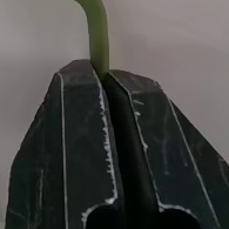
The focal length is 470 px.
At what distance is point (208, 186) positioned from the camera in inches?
2.65

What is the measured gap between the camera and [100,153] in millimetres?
68

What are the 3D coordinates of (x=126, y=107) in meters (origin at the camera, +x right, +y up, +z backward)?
(0.002, 0.001, -0.077)

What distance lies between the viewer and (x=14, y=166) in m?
0.070

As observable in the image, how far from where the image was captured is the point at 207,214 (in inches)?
2.52

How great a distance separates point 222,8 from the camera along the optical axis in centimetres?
11.0

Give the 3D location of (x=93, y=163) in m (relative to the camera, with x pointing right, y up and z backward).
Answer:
(-0.003, -0.007, -0.066)

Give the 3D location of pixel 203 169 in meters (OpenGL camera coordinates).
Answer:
(0.013, -0.008, -0.069)

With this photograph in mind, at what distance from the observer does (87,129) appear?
0.232 feet

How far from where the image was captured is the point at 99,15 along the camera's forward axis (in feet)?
0.336

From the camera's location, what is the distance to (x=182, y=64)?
111 mm

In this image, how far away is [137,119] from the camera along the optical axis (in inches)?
2.87

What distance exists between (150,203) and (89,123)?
0.050 feet
